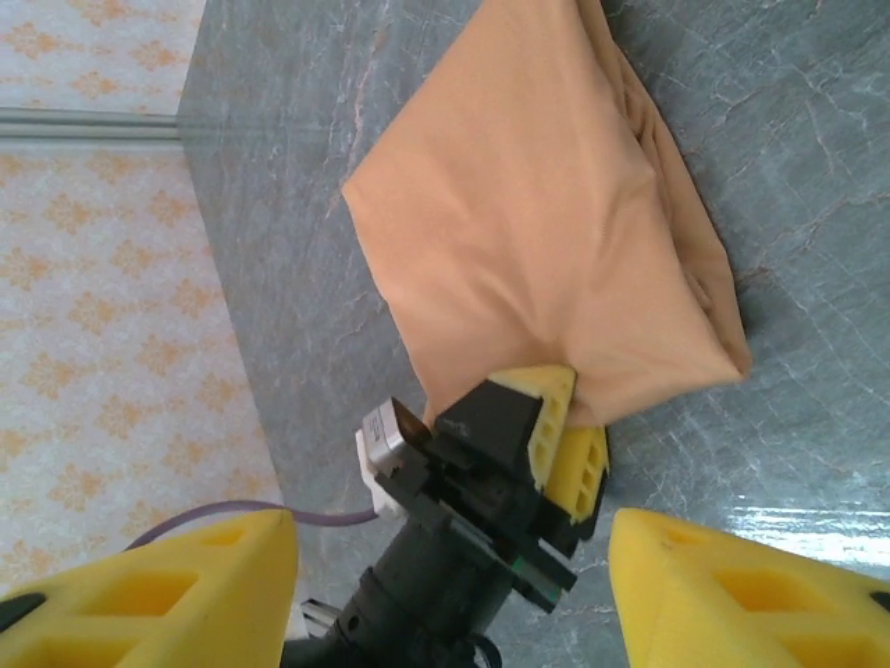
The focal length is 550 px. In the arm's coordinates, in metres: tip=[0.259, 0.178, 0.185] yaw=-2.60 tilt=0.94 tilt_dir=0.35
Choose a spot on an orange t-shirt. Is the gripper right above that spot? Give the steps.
Orange t-shirt: pixel (543, 209)
Going straight down, the gripper lands at: (836, 344)
Offset right in the image: about -0.117 m
Offset up in the image: about 0.040 m
Image right, in the arm's axes = (cos(yaw), sin(yaw)) = (cos(-2.60), sin(-2.60)) = (-0.857, -0.516)
Image up, in the arm's axes = (-sin(yaw), cos(yaw)) = (0.516, -0.857)
Move = offset right * image right + offset up * image up = -0.117 * (-0.857, -0.516) + 0.040 * (0.516, -0.857) = (0.121, 0.026) m
Target = tip + move = (0.259, 0.178) + (0.121, 0.026) = (0.380, 0.204) m
Distance to move = sqrt(0.121^2 + 0.026^2) = 0.124 m
Lined up (within 0.02 m)? 0.124 >= 0.02, so no
